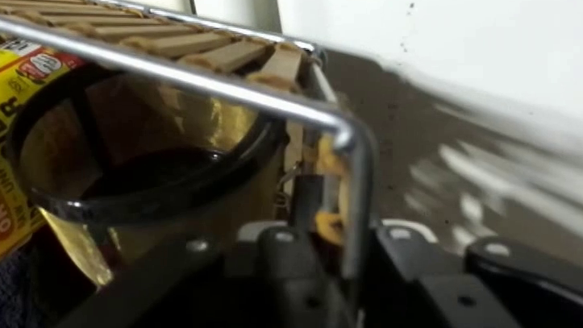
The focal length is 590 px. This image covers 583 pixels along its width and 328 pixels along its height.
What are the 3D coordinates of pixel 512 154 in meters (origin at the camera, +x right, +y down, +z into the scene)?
(0.077, -0.004, 0.221)

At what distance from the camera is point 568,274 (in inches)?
4.76

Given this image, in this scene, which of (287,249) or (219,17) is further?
(219,17)

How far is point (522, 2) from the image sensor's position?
0.20 m

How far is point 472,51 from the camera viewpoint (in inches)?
8.31

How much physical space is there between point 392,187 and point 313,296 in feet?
0.52

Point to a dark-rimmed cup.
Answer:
(148, 200)

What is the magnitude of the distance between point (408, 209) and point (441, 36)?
0.08m

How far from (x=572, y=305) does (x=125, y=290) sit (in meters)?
0.08

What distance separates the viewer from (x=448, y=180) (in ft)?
0.79

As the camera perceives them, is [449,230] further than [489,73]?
Yes

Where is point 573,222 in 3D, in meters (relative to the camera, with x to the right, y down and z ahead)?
(0.097, 0.020, 0.221)

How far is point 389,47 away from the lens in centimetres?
22.6

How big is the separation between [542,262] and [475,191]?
0.11 m

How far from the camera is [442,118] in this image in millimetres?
228

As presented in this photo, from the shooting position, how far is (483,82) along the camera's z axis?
21.4 centimetres

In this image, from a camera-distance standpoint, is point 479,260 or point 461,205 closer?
point 479,260

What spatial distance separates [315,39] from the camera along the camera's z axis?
24.0 centimetres
